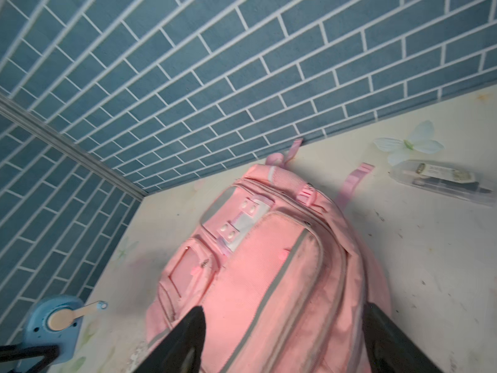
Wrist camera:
Q1. Would the hand remain short of the bag @ (267, 274) following a 300 millimetres forward move along its axis?
A1. No

Q2. How far does the bag @ (267, 274) sit to either side of the jaws? Tell me briefly.
A2. Approximately 15 millimetres left.

